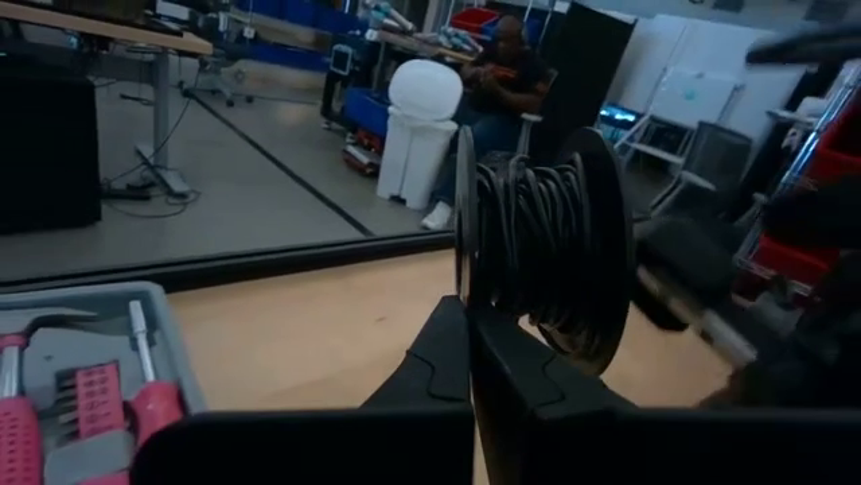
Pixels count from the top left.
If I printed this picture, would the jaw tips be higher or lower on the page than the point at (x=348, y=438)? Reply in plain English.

The jaw tips are higher in the picture.

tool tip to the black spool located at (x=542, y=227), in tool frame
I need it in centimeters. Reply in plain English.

Move the gripper 1.8 centimetres right, 2.2 centimetres up and 1.0 centimetres forward.

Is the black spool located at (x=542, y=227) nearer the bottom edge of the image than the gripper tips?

No.

